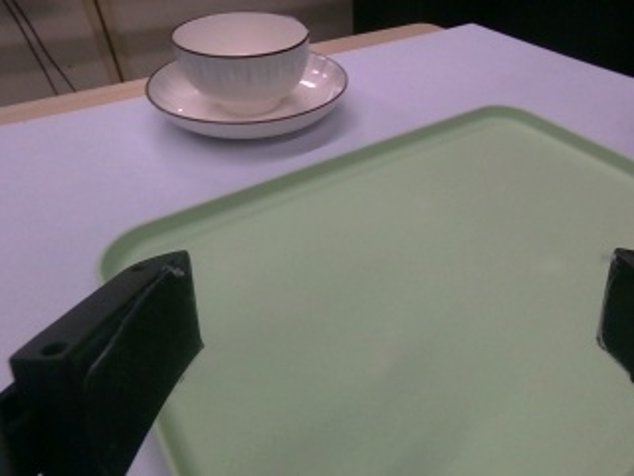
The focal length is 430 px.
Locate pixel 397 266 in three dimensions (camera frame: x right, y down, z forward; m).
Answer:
(0.050, 0.018, 0.261)

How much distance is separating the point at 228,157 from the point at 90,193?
0.105m

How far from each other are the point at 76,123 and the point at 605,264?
1.461 feet

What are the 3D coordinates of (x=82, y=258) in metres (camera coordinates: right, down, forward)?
(-0.143, 0.013, 0.277)

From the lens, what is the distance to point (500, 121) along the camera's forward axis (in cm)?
39.7

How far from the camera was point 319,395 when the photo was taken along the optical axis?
202mm

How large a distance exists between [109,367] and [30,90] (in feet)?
5.160

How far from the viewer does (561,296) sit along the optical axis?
241mm

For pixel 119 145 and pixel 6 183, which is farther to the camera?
pixel 119 145

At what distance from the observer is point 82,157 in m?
0.364

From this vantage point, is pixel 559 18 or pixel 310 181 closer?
pixel 310 181

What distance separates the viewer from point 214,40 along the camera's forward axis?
1.352 feet

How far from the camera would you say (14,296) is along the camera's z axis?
0.836ft

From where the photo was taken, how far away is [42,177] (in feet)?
1.127

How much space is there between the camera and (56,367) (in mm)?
58

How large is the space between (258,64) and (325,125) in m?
0.087

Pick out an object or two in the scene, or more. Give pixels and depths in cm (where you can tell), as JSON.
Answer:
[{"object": "cup", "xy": [242, 54]}, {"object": "tray", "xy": [430, 268], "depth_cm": 25.9}]

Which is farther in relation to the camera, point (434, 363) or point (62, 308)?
point (62, 308)
